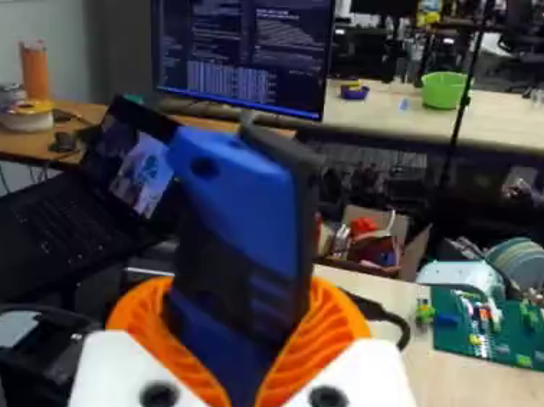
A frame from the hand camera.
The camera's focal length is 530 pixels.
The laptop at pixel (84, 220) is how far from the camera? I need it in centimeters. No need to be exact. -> 100
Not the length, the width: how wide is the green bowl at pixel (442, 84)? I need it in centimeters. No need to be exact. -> 19
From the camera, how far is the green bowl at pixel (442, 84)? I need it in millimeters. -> 2634
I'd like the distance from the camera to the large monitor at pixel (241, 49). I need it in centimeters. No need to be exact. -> 159
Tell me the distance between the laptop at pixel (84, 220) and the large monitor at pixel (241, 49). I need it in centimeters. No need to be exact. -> 87
